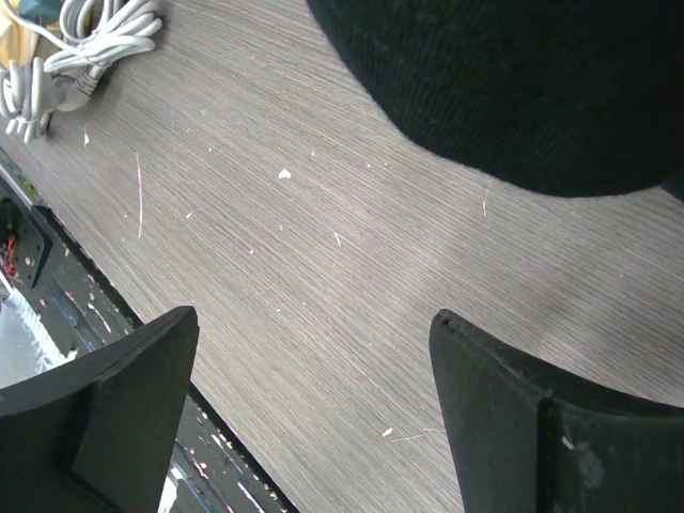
### Which is at a greater distance from the camera, point (367, 383) or point (620, 329)? Answer in a sentence.
Point (367, 383) is the more distant one.

### What is the depth value of point (270, 185)? Tell me briefly.
Depth: 0.335 meters.

### camera to point (343, 359) distance pls
Answer in a sentence.
It's 0.300 meters away.

### How far is point (312, 151) from me, looking through this camera? Tell me briefly.
About 0.316 meters.

### Give me the depth of point (103, 439). Tell me briefly.
About 0.084 meters from the camera.

### Tell me how far into the scene point (653, 416) sits, measured from the camera. Tell me briefly.
0.064 meters, roughly.

